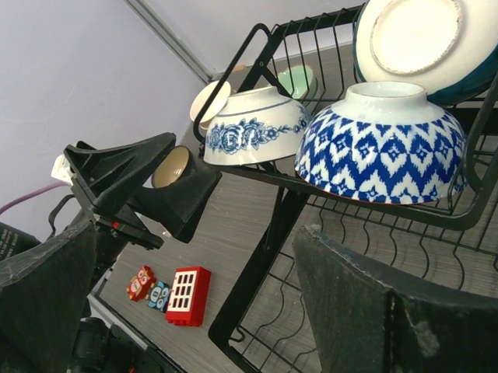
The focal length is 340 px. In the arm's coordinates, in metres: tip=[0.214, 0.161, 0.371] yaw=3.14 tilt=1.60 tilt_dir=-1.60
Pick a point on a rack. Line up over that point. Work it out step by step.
Rack: at (446, 225)
Spot straight below the gripper: below the image
Offset right in the image ≈ 0.089 m
Offset up in the image ≈ 0.018 m
Image right, in the arm's axes = (cos(yaw), sin(yaw)) = (cos(3.14), sin(3.14)) = (-1.000, 0.002)
Image up, in the arm's axes = (-sin(yaw), cos(yaw)) = (-0.002, -1.000)
Move = offset right × image right + offset up × image up = 0.089 × (-1.000, 0.002) + 0.018 × (-0.002, -1.000) = (-0.089, -0.018) m
Goal = tip + move = (0.214, 0.161) + (-0.089, -0.018) = (0.125, 0.143) m
Length of the move = √((-0.089)² + (-0.018)²) = 0.091 m
Lined up to begin with (within 0.02 m)? 0.091 ≥ 0.02, so no
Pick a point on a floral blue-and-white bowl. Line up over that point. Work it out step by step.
Floral blue-and-white bowl: at (256, 128)
Spot straight below the gripper: below the image
Offset right in the image ≈ 0.005 m
Offset up in the image ≈ 0.146 m
Image right, in the arm's axes = (cos(yaw), sin(yaw)) = (cos(3.14), sin(3.14)) = (-1.000, 0.002)
Image up, in the arm's axes = (-sin(yaw), cos(yaw)) = (-0.002, -1.000)
Move = offset right × image right + offset up × image up = 0.005 × (-1.000, 0.002) + 0.146 × (-0.002, -1.000) = (-0.005, -0.146) m
Goal = tip + move = (0.214, 0.161) + (-0.005, -0.146) = (0.209, 0.015) m
Length of the move = √((-0.005)² + (-0.146)²) = 0.146 m
Lined up to begin with (within 0.02 m)? 0.146 ≥ 0.02, so no
